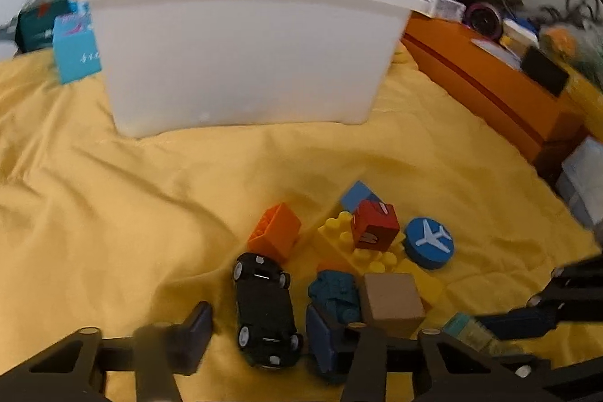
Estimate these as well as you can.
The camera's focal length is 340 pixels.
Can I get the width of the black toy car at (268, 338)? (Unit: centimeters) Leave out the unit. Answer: 2.7
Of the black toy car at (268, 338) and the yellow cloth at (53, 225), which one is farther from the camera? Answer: yellow cloth
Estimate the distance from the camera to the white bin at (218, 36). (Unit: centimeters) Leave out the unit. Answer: 20.6
